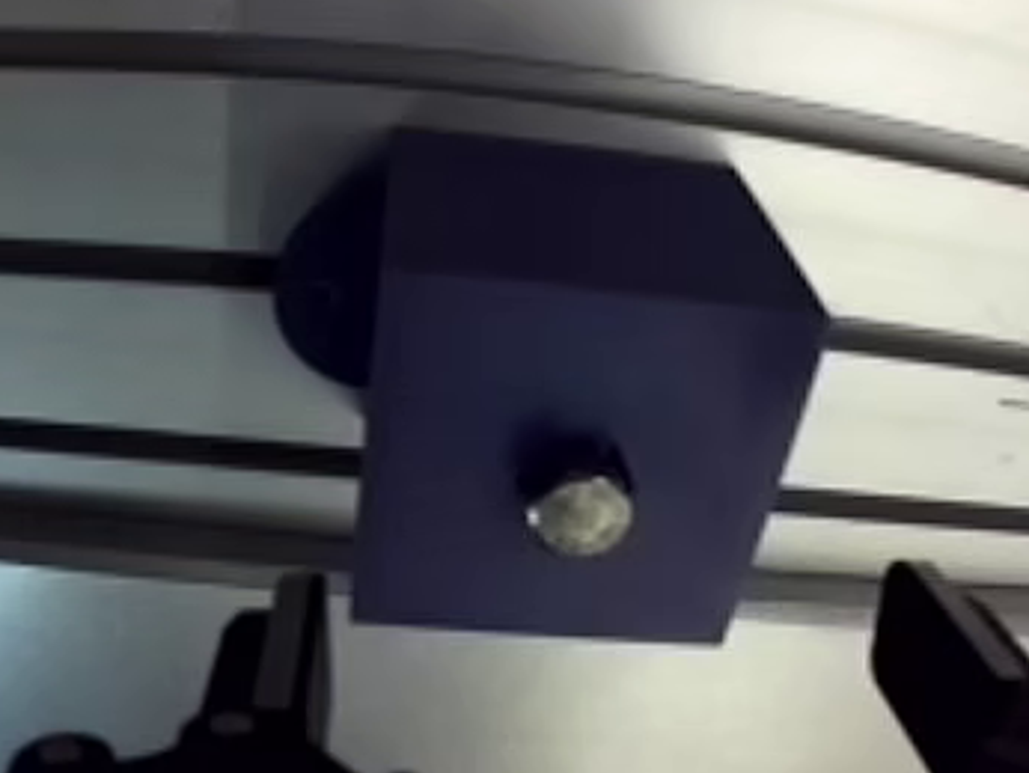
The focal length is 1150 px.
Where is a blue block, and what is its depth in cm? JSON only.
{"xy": [575, 387], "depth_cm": 18.6}
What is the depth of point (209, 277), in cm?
25.6
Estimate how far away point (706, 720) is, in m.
0.322
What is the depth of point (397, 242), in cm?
18.4
